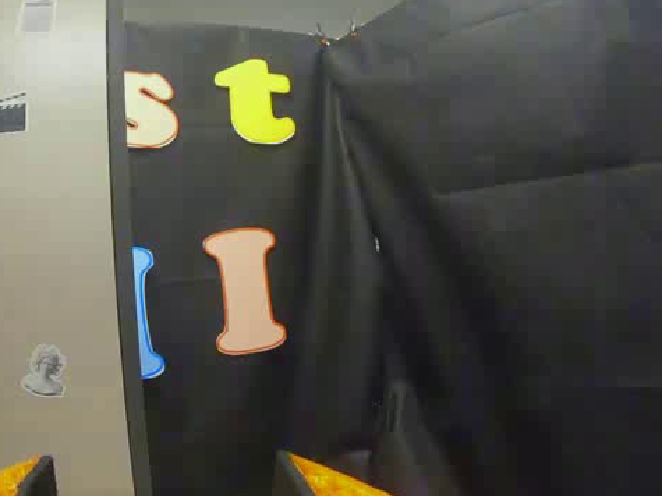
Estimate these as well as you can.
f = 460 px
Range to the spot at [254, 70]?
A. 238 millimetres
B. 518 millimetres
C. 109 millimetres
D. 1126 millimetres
D

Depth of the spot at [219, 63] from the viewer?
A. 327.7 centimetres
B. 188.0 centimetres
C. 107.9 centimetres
C

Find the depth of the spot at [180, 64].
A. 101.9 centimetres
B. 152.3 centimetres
A

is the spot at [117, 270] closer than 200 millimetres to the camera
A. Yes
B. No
B

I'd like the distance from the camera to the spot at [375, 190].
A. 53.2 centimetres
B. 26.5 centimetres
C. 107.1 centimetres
C

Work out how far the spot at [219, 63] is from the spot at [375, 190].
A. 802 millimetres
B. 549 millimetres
B

